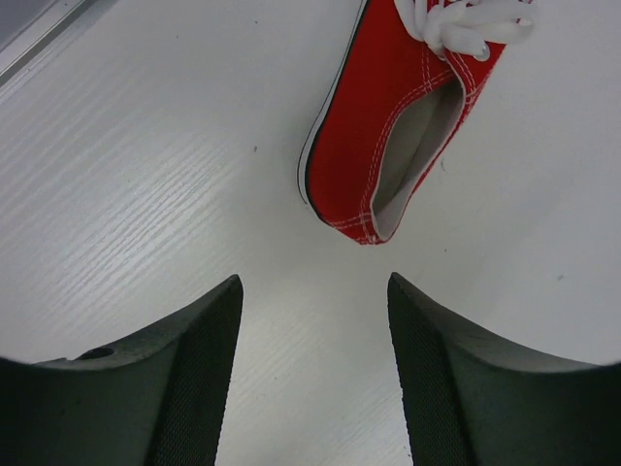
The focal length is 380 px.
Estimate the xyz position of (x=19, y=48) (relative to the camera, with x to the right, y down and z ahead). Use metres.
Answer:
(-0.156, -0.099, 0.199)

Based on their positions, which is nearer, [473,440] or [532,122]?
[473,440]

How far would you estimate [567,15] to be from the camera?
24.8 centimetres

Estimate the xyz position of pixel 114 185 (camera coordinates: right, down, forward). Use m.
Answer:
(-0.115, -0.028, 0.216)

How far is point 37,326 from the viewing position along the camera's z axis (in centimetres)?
22.1

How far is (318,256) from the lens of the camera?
245 mm

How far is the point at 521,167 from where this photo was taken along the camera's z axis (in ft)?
0.852

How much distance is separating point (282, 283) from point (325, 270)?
1.13 inches

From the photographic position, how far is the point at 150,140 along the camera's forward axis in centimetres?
21.6

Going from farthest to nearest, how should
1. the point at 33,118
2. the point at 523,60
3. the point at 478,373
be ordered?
1. the point at 523,60
2. the point at 33,118
3. the point at 478,373

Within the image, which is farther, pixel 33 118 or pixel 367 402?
pixel 367 402

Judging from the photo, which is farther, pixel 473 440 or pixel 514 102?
pixel 514 102

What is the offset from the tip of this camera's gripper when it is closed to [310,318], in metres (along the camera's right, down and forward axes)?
(-0.002, 0.037, 0.101)

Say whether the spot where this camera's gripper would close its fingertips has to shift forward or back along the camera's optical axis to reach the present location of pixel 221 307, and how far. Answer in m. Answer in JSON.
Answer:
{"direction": "back", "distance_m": 0.033}

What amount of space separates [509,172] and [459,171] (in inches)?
1.50

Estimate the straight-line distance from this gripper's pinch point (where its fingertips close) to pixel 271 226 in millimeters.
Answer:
94

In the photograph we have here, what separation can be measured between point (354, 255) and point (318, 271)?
0.026 metres

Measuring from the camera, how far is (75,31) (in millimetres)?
202

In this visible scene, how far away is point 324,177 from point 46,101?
15.7cm

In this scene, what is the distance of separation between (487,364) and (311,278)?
186 mm

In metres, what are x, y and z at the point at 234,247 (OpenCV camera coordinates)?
(-0.050, 0.008, 0.234)

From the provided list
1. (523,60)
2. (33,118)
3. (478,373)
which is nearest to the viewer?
(478,373)

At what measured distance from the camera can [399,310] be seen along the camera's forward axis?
0.401ft

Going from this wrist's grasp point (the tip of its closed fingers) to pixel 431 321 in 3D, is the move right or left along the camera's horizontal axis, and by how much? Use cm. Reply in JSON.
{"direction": "right", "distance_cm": 3.0}

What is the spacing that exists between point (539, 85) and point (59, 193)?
1.007 feet

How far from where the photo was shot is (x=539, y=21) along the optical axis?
0.806 feet

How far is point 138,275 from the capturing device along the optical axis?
0.744ft
